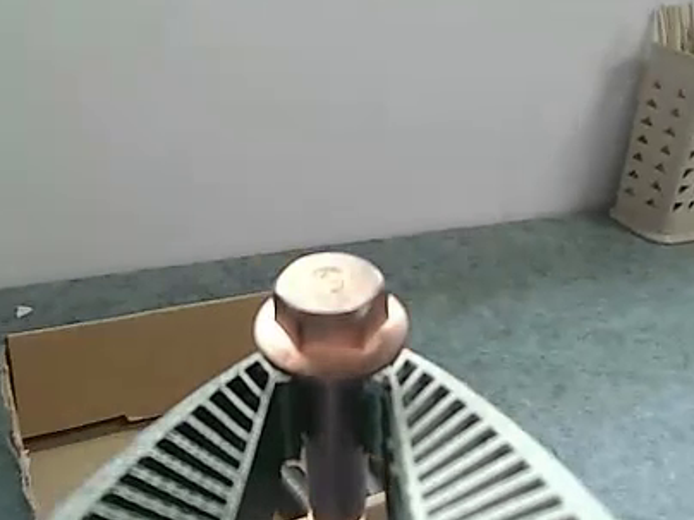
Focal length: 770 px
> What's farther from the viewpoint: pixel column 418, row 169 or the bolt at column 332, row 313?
pixel column 418, row 169
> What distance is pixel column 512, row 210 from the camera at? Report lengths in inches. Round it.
approx. 26 in
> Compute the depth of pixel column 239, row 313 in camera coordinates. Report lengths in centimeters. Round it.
approx. 41 cm
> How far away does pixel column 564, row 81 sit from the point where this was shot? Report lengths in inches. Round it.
approx. 24 in
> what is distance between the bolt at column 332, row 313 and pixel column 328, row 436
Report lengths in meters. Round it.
approx. 0.02 m
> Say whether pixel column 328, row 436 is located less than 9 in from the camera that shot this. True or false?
true
